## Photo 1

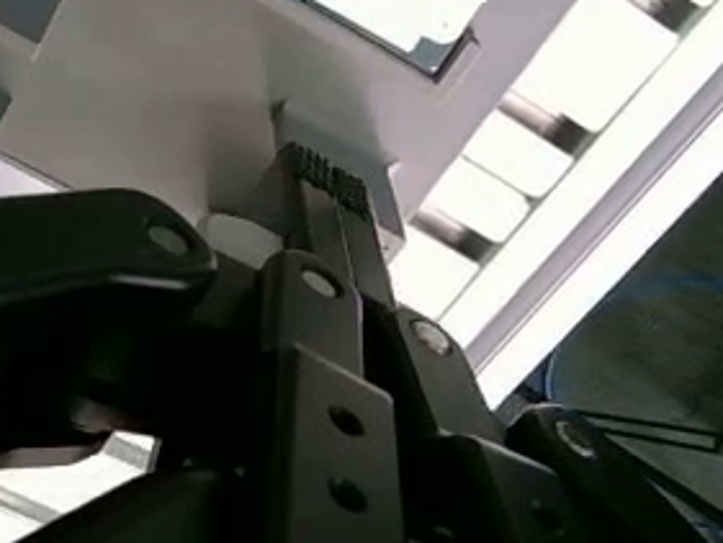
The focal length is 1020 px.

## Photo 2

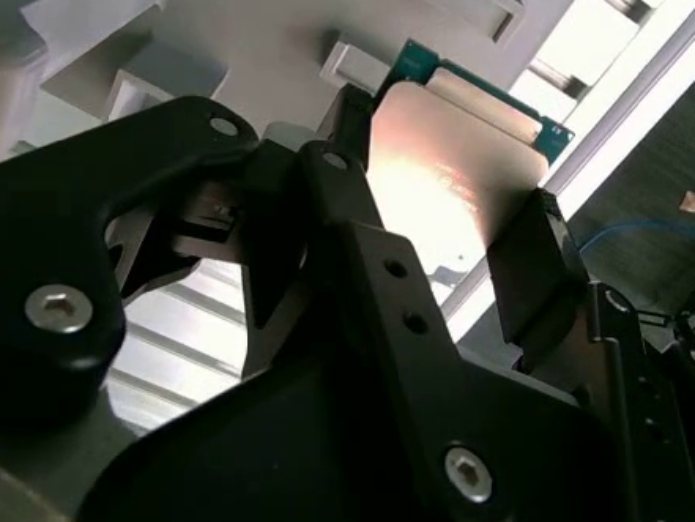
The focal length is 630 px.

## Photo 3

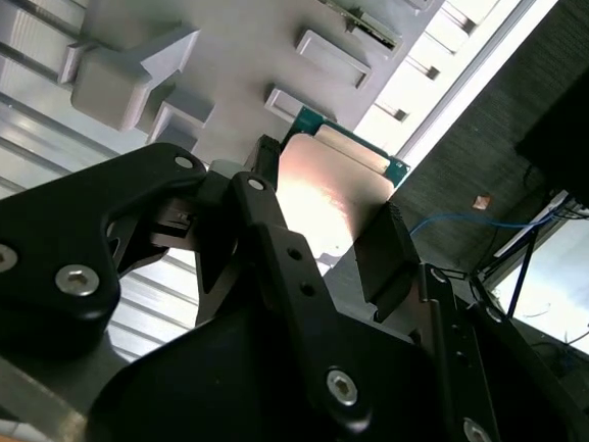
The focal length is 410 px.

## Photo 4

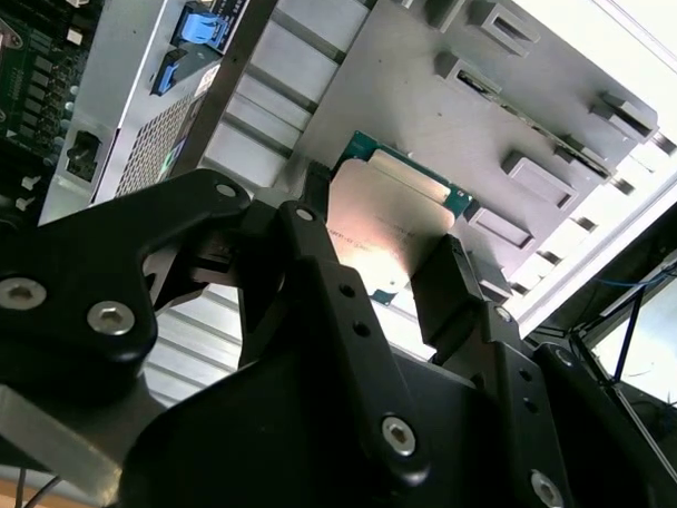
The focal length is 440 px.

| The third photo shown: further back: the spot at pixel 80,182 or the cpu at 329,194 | The cpu at 329,194 |
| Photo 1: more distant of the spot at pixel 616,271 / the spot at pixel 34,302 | The spot at pixel 616,271 |
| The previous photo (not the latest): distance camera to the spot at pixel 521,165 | 126.8 centimetres |
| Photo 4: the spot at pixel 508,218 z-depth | 35.8 centimetres |
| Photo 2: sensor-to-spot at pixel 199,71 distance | 25.4 centimetres |
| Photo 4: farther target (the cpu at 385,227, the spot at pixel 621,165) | The spot at pixel 621,165 |
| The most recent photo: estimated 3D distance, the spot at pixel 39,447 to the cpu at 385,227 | 11.0 centimetres |
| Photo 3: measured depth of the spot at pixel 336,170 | 14.5 centimetres |
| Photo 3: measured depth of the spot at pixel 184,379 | 6.1 centimetres |
